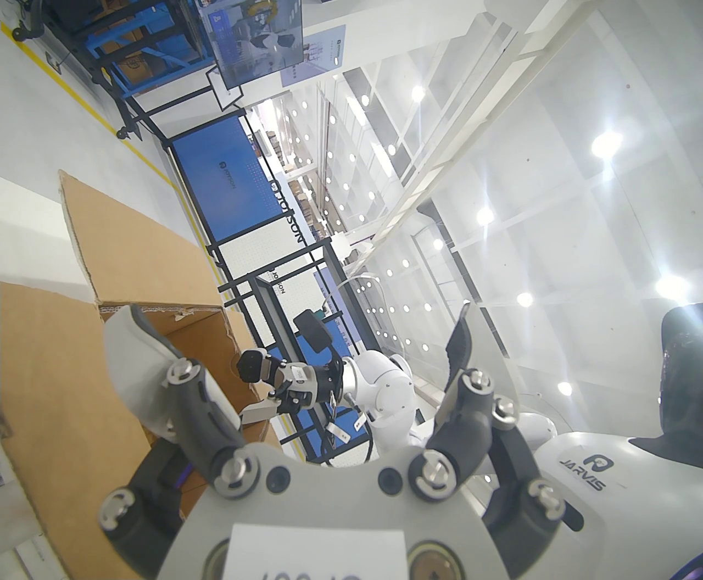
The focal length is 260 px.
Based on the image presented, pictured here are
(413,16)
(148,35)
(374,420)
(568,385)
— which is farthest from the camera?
(568,385)

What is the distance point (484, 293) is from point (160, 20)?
609.6cm

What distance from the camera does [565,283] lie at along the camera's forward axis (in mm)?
4087

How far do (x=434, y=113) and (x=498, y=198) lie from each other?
183.7 centimetres

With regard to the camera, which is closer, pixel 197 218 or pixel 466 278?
pixel 197 218

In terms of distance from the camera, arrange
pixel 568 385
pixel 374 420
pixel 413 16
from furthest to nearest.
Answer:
1. pixel 568 385
2. pixel 413 16
3. pixel 374 420

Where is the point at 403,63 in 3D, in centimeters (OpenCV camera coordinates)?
(111.8, -380.8, 413.2)

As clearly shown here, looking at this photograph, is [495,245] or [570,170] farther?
[495,245]

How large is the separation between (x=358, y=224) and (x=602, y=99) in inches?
179.51

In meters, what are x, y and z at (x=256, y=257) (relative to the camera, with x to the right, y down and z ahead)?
(-0.995, -0.469, 3.274)

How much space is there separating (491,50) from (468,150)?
144.9 cm

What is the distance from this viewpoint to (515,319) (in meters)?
5.008

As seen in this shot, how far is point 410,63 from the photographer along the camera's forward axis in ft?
13.510

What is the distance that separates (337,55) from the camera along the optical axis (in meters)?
3.053

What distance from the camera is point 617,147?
294.9cm

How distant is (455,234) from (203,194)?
4.677 m

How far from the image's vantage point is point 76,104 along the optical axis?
5.362ft

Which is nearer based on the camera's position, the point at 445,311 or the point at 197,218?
the point at 197,218

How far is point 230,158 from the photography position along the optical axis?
10.795 ft

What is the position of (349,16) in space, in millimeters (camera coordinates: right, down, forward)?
(136, -2905, 2554)

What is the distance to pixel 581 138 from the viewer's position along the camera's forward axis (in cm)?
321.5

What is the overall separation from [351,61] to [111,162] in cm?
308.1

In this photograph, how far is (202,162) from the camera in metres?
3.278
